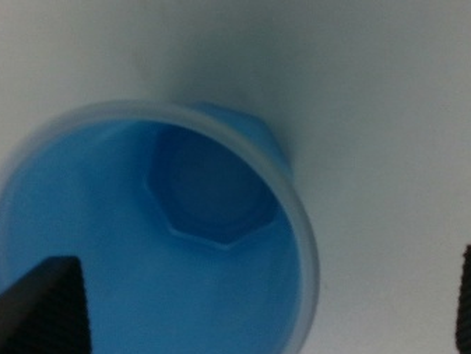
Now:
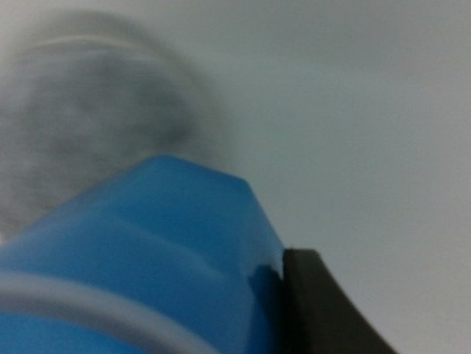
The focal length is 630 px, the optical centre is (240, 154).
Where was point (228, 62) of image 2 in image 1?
out of view
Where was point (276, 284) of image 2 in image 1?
on the gripper
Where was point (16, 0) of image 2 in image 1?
out of view
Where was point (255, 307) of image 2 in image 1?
on the gripper
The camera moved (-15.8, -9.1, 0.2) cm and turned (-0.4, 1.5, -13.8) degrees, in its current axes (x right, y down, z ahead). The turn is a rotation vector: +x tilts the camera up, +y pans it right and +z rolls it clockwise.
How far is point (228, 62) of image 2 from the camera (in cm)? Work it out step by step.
Match in image 1: out of view, so can't triangulate
Estimated depth ≈ 18.9 cm
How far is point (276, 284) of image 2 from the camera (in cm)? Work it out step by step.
Match in image 1: it moves with the camera, so can't triangulate
Estimated depth ≈ 11.7 cm
